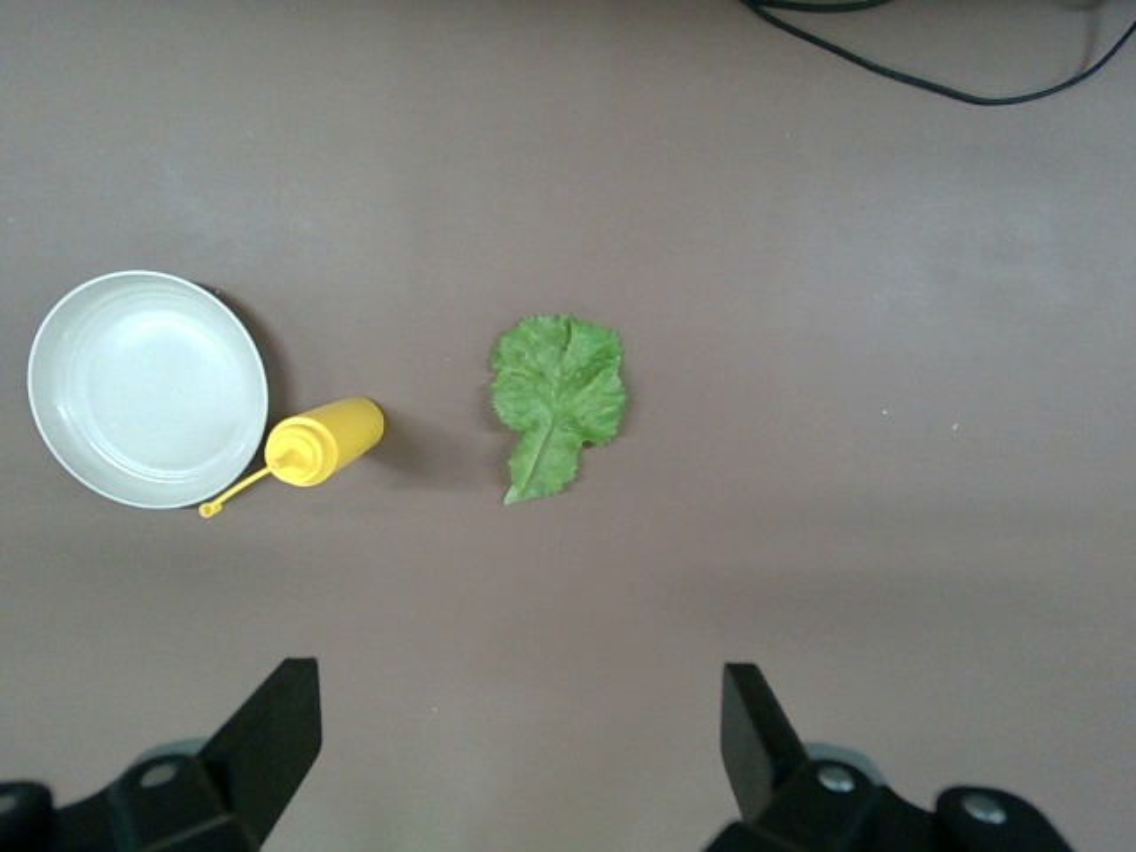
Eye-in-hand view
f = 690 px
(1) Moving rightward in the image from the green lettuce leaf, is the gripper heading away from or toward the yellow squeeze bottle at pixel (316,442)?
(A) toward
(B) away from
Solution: B
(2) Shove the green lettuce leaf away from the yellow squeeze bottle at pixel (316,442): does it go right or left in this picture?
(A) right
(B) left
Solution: A
